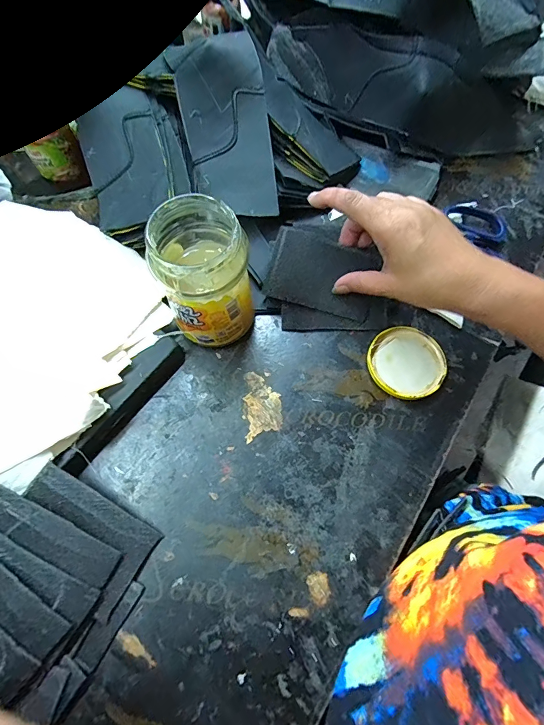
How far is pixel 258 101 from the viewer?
378 millimetres

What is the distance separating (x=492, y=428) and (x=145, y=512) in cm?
50.0

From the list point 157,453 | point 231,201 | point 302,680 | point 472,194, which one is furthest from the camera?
point 472,194

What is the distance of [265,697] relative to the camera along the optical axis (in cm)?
28.2

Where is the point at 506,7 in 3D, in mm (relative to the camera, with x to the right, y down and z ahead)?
(220, -333, 365)

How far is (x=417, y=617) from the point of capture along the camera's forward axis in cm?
25.2

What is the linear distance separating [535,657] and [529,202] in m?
0.466

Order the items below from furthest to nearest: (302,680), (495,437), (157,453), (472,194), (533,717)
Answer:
(495,437) > (472,194) > (157,453) > (302,680) > (533,717)

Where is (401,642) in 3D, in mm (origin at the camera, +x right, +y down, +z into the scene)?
(84, 182, 253)

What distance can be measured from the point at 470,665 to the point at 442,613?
0.039 m

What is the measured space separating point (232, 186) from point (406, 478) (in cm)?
32.6

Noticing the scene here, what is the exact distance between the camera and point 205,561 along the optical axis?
0.315 metres

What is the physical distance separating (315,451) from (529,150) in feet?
1.525

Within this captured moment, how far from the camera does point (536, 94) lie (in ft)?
1.653

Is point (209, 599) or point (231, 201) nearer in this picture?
point (209, 599)

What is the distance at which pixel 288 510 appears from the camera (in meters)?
0.330

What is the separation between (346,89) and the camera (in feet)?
1.461

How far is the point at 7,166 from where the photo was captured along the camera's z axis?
47.9 cm

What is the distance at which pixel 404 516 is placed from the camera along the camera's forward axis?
326 millimetres

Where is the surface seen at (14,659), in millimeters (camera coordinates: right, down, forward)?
(-177, 204, 268)

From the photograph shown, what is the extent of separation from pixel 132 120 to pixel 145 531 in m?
0.385

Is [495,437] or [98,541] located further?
[495,437]
